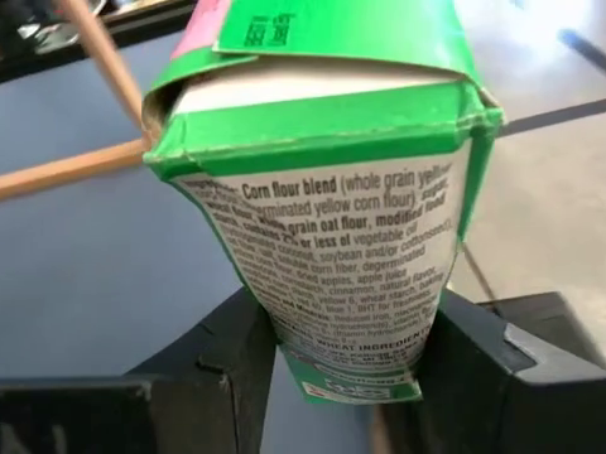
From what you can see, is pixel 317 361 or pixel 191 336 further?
pixel 317 361

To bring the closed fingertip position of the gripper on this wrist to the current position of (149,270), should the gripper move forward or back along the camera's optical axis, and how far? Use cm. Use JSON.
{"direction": "forward", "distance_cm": 15.5}

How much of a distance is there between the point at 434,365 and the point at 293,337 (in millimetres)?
30

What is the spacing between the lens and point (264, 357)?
84 mm

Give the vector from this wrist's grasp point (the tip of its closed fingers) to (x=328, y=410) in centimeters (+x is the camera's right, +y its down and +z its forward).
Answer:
(0.0, 6.2, 7.3)

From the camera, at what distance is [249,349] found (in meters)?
0.071

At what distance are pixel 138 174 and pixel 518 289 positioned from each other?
1095 mm

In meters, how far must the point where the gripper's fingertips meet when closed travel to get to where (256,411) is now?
0.040

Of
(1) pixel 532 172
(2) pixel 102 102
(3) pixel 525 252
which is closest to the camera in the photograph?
(2) pixel 102 102

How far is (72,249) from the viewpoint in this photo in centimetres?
29.3

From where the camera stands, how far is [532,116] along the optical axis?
161.8cm

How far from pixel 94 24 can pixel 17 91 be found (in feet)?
1.147

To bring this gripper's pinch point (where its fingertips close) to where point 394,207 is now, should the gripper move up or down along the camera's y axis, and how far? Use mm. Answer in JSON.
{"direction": "up", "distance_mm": 22}

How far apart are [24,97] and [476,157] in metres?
0.596

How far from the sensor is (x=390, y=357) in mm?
89

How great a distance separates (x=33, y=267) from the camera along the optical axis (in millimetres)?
288

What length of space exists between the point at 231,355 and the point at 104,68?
0.279 m

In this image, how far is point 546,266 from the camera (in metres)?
1.152

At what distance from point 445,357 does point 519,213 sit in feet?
4.562

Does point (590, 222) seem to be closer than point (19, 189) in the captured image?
No

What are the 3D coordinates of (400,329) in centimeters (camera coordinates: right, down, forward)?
(1.9, 2.0, 8.1)

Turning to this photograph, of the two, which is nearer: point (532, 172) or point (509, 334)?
point (509, 334)

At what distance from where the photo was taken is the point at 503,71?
6.161ft

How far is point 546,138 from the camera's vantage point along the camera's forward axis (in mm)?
1511

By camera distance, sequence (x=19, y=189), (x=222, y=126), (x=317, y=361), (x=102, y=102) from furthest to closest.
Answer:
(x=102, y=102), (x=19, y=189), (x=317, y=361), (x=222, y=126)

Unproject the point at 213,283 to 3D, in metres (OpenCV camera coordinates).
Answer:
(-0.053, 0.033, 0.246)

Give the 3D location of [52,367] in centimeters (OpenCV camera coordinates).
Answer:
(-13.9, 7.8, 22.9)
